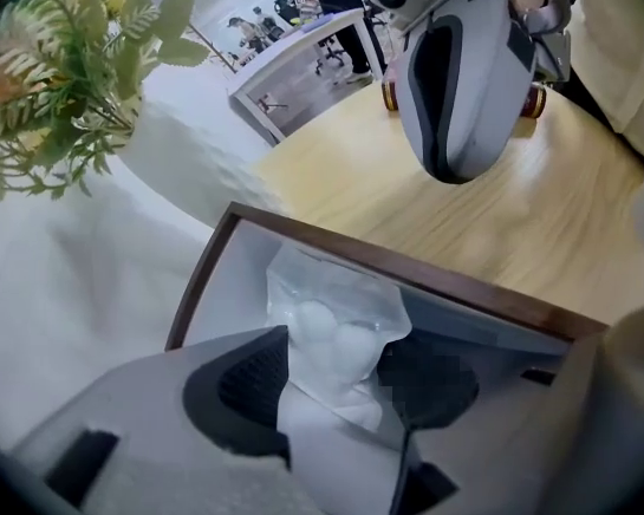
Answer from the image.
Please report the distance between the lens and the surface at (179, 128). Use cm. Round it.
8cm.
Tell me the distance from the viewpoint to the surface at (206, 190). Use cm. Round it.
11cm.
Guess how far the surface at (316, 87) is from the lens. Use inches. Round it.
62in.
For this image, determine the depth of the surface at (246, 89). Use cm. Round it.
74cm.
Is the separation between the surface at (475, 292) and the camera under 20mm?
No.
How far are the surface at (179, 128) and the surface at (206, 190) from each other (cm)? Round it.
5cm.
